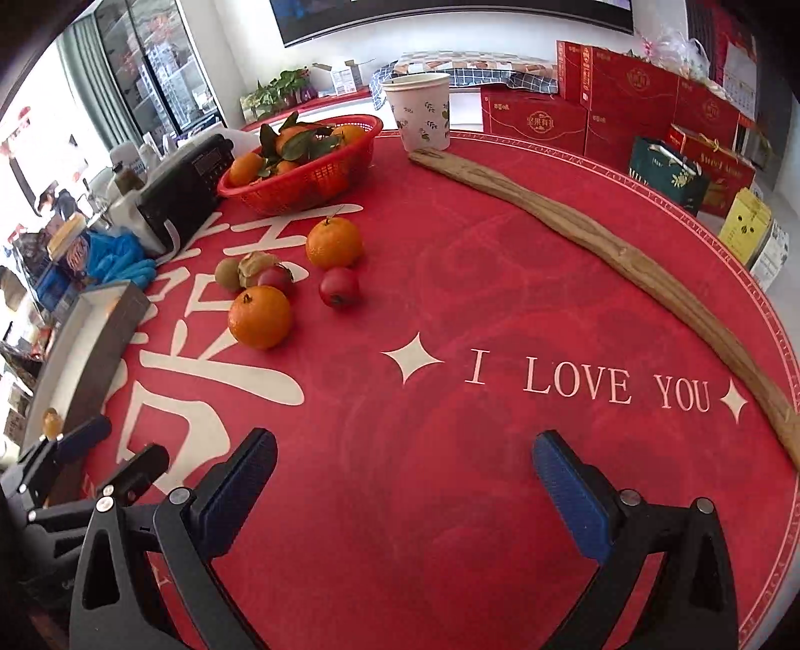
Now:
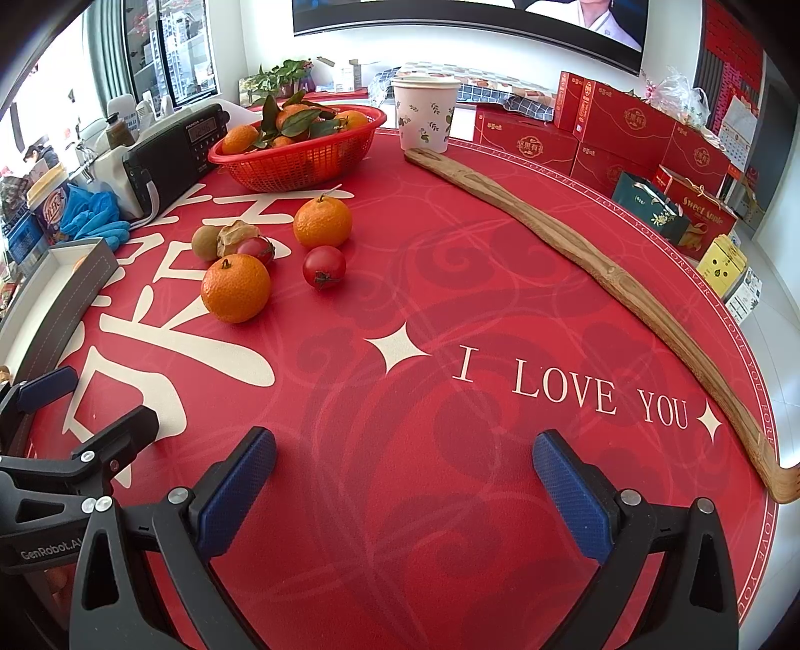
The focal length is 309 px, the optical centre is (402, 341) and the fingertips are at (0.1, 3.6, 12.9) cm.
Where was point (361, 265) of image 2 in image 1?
[373, 280]
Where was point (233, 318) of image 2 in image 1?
[260, 346]
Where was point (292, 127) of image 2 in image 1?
[292, 150]
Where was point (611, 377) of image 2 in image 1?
[625, 365]
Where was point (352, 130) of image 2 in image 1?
[350, 145]
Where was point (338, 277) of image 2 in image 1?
[352, 297]
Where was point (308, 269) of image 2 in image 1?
[323, 292]
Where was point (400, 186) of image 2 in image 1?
[407, 192]
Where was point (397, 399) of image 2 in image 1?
[414, 408]
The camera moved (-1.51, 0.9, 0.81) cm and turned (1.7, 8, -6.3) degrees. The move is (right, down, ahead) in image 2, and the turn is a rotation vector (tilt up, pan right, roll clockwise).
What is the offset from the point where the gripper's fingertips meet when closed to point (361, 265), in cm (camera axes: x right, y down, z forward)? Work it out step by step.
In image 1: (373, 280)
Lens distortion: small
With the camera's turn undone = (373, 280) rotated by (-1.7, -8, 6.3) degrees = (336, 283)
Shift in x = 336 - 361 = -25 px
Pixels from centre = 336 - 402 = -66 px
Depth = (focal length * move right - pixels from centre * move ahead) / shift = (309 * (-1.51) - (-66) * 0.81) / (-25) = (-466.59 - (-53.46)) / (-25) = -413.13 / (-25) = 16.5 cm
Right of the camera: about -2.3 cm
Down from the camera: about -4.2 cm
From the fingertips = (right, down, depth) - fingertips = (-2.3, -4.2, 16.5) - (0.1, 3.6, 12.9) = (-2.4, -7.8, 3.6) cm
Between the fingers? no
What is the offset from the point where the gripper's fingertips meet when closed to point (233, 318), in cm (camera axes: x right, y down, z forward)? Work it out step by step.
In image 1: (260, 346)
Lens distortion: too large to triangulate
Depth by eye: about 13.9 cm
Right of the camera: about -8.6 cm
Down from the camera: about -1.2 cm
From the fingertips = (right, down, depth) - fingertips = (-8.6, -1.2, 13.9) - (0.1, 3.6, 12.9) = (-8.7, -4.8, 1.0) cm
Between the fingers? no
